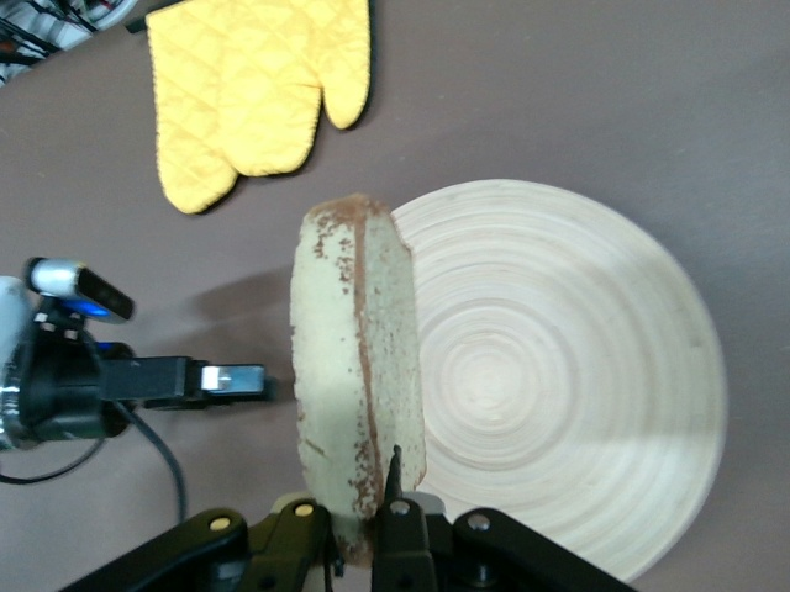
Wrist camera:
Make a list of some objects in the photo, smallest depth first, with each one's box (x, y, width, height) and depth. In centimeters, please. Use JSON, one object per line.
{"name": "round white plate", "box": [395, 180, 332, 400], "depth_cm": 35.2}
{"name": "yellow oven mitt", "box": [147, 0, 223, 213], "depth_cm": 46.4}

